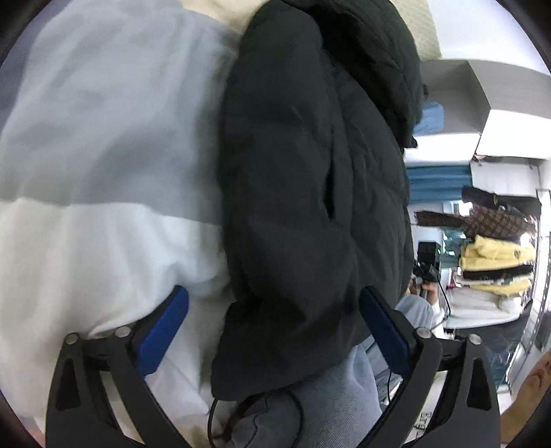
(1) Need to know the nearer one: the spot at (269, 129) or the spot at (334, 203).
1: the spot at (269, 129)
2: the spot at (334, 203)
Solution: 1
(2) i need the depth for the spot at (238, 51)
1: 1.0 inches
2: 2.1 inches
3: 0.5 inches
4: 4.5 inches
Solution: 4
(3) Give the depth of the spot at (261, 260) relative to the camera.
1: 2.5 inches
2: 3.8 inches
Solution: 2
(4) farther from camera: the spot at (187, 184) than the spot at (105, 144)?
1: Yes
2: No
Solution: 1
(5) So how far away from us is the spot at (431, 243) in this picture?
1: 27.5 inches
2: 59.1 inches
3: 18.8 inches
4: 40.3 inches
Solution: 3
